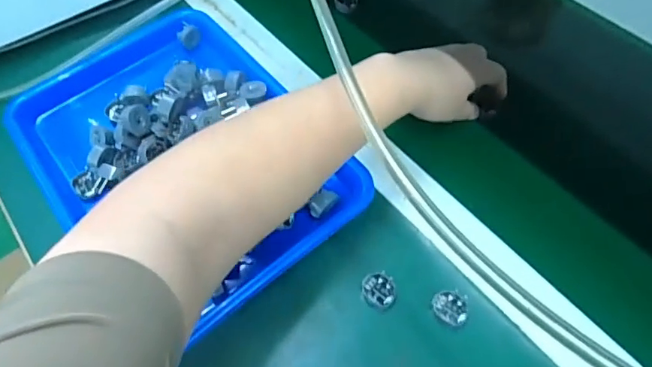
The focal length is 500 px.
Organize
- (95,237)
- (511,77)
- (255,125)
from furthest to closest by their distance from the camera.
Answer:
1. (511,77)
2. (255,125)
3. (95,237)

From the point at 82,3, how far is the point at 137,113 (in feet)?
0.756

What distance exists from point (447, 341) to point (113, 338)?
29.8 cm

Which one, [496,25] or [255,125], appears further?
[496,25]

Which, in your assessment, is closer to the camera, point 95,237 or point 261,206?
point 95,237

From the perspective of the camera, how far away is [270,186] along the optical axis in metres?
0.307

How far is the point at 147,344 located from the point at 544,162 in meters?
0.890

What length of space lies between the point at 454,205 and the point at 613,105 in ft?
1.678

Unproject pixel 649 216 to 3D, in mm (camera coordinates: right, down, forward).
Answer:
(487, 46, 799)

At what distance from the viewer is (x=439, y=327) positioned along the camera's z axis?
0.435 metres

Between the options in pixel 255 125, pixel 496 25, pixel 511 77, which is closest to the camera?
pixel 255 125

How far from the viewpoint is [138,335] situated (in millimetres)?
220

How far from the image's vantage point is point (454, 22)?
4.057 feet

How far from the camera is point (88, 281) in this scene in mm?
219

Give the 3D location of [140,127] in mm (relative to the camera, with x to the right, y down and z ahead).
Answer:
(-184, -56, 476)

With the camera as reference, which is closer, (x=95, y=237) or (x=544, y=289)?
(x=95, y=237)

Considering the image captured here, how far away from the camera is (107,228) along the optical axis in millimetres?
257

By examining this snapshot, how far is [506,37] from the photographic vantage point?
1129 millimetres

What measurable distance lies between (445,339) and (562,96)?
0.628m

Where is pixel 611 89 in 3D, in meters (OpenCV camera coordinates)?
(0.466, -0.158, 0.842)

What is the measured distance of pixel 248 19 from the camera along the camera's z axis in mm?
605

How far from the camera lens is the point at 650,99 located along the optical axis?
76.5cm
